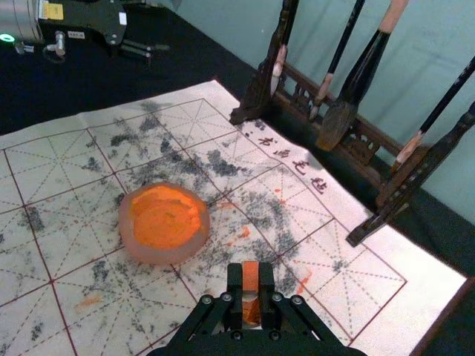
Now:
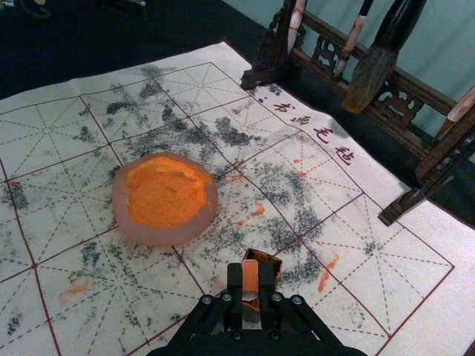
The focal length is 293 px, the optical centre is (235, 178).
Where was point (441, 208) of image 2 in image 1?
[398, 231]
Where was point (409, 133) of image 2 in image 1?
[370, 168]
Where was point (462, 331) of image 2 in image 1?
[410, 334]
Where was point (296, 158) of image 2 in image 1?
[277, 187]
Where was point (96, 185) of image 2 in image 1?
[104, 211]
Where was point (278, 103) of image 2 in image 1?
[262, 137]
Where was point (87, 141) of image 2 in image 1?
[94, 170]
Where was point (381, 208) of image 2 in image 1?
[348, 231]
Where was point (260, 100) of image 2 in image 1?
[247, 134]
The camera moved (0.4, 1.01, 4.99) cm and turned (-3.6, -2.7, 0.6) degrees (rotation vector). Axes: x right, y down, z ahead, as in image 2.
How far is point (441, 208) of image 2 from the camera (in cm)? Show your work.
In image 1: (398, 231)
Lens distortion: small
Corrected for the turn = (398, 231) rotated by (3.6, 2.7, -0.6) degrees = (415, 212)
Shift in x = 415 - 441 = -26 px
Pixels from centre = 415 - 235 = 180 px
Depth = (focal length · move right - pixels from centre · move ahead) / shift = (293 · 0.4 - 180 · 4.99) / (-26) = (117.2 - 898.2) / (-26) = -781 / (-26) = 30.0 cm
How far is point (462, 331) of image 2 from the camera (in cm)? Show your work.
In image 1: (410, 334)
Lens distortion: small
Corrected for the turn = (410, 334) rotated by (3.6, 2.7, -0.6) degrees = (425, 313)
Shift in x = 425 - 462 = -37 px
Pixels from centre = 425 - 235 = 190 px
Depth = (focal length · move right - pixels from centre · move ahead) / shift = (293 · 0.4 - 190 · 4.99) / (-37) = (117.2 - 948.1) / (-37) = -830.9 / (-37) = 22.5 cm
